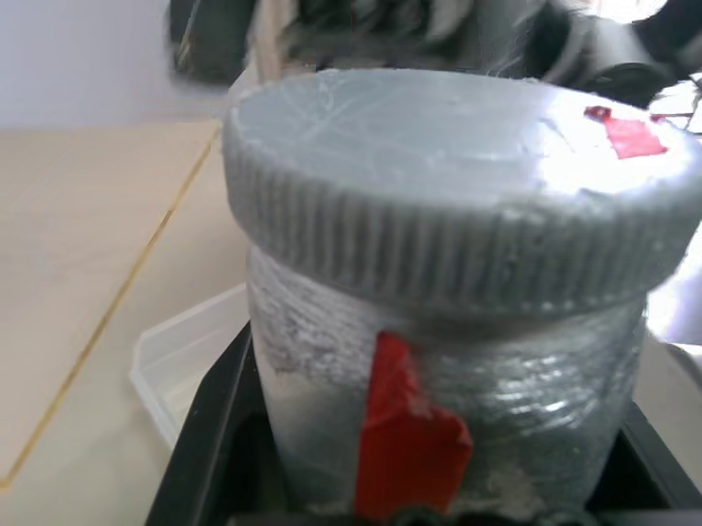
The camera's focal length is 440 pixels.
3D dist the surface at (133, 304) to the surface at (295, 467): 28.7cm.
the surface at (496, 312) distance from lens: 5.0cm.
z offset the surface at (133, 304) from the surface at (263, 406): 24.3cm.
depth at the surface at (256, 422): 6.2cm.
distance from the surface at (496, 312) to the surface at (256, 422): 3.7cm.
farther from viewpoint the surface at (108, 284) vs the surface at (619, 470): The surface at (108, 284).
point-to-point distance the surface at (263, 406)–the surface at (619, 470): 5.3cm.
